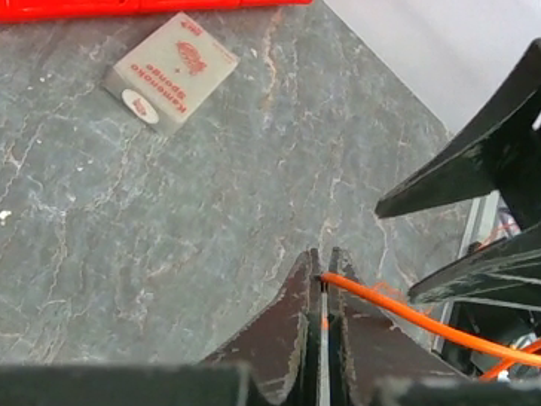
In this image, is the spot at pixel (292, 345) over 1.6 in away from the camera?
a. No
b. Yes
b. Yes
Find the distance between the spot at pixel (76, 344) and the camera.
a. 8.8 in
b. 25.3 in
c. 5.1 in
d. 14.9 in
d. 14.9 in
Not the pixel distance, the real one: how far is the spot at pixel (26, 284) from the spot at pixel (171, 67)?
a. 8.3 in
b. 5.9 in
a. 8.3 in
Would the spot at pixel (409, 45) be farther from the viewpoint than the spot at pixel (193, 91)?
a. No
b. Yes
b. Yes
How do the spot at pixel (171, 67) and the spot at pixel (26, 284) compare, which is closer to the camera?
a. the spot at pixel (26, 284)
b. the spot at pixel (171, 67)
a. the spot at pixel (26, 284)
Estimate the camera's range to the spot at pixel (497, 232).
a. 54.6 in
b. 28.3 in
b. 28.3 in
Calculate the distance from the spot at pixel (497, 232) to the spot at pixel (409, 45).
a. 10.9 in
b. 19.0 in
a. 10.9 in
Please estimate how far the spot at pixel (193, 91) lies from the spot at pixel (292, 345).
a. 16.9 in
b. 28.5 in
a. 16.9 in
